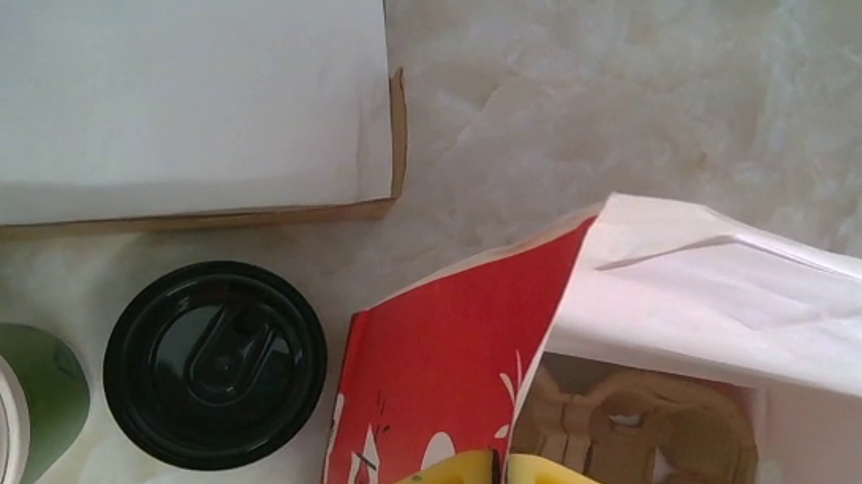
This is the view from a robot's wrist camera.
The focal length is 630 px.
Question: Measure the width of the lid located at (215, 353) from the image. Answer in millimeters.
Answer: 91

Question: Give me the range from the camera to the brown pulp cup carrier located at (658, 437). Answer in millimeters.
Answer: 314

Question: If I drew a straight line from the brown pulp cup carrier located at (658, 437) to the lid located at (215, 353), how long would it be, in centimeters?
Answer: 21.8

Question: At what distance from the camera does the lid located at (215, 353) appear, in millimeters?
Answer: 284

